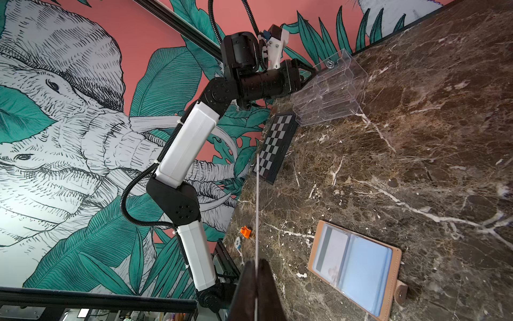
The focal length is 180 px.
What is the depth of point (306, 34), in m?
0.56
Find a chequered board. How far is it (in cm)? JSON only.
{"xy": [284, 126], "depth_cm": 63.8}
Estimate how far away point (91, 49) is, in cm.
61.3
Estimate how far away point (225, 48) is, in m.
0.37
